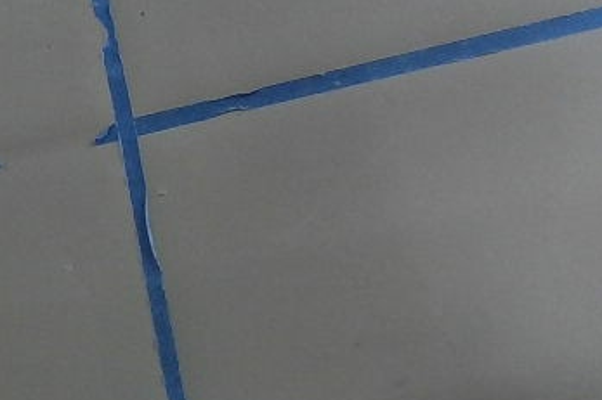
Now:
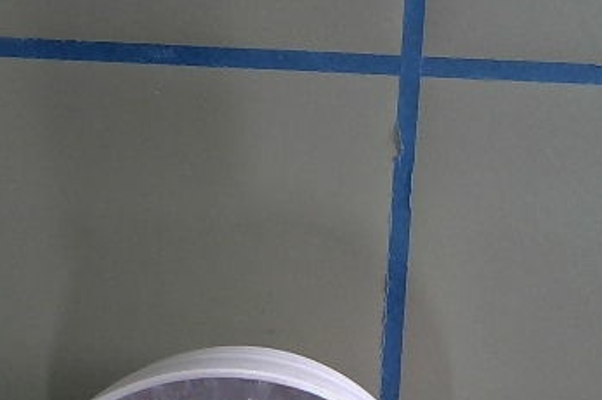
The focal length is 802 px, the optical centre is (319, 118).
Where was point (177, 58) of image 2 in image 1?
out of view
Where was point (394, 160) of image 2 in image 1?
out of view
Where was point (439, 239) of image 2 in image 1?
out of view
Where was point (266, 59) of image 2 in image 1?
out of view
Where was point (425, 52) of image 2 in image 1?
out of view
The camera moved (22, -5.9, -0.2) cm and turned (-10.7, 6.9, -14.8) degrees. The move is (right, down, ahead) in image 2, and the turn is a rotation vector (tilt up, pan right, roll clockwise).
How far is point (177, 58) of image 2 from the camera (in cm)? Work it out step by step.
In image 1: out of view, so can't triangulate
Depth: about 39.5 cm
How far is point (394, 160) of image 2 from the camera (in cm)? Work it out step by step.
In image 1: out of view, so can't triangulate
Depth: about 39.8 cm
